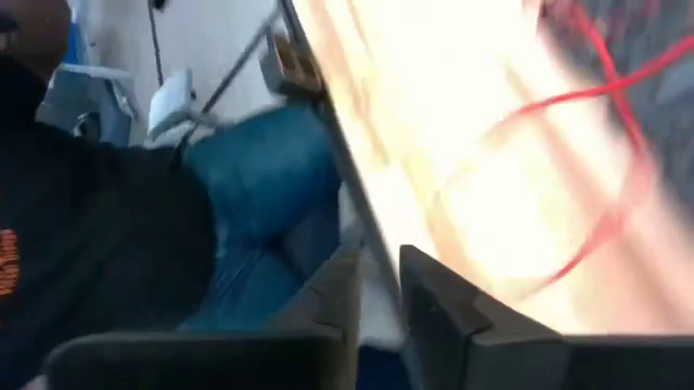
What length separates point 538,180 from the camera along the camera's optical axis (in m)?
0.209

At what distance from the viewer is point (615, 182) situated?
0.184 meters

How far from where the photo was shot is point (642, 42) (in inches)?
6.64

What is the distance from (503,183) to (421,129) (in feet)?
0.248

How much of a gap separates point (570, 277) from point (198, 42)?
206.7 centimetres

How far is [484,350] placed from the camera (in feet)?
0.183

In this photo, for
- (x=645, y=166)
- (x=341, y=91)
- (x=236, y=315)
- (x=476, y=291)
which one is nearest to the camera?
(x=476, y=291)

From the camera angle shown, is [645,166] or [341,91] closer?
[645,166]

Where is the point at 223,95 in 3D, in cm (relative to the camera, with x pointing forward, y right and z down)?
(164.0, -58.6, -47.3)

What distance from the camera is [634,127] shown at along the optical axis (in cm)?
17.1

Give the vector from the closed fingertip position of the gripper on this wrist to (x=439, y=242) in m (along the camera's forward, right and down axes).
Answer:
(0.141, 0.054, 0.014)

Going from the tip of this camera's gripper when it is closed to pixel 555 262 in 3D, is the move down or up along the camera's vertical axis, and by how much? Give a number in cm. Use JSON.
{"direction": "down", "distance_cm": 1.9}

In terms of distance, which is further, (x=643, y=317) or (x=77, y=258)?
(x=77, y=258)

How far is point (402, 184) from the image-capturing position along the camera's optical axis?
0.274 m

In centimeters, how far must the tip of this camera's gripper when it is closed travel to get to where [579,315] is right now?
14.9

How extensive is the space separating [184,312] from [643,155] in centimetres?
56.9

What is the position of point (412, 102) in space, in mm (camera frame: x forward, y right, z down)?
(273, 50, -74)

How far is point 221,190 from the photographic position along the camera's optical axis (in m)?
0.633

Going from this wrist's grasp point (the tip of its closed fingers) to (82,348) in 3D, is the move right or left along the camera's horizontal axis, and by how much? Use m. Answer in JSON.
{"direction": "left", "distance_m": 0.037}

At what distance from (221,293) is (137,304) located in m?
0.159

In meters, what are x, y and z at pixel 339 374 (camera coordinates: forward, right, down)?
(0.053, -0.001, 0.027)

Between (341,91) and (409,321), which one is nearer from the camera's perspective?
(409,321)

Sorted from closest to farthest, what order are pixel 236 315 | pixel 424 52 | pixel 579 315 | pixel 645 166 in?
1. pixel 645 166
2. pixel 579 315
3. pixel 424 52
4. pixel 236 315

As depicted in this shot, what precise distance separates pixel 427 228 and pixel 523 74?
119mm

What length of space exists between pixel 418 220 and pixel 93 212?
16.40 inches

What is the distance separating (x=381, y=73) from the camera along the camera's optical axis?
297 millimetres

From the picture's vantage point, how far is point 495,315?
0.064 metres
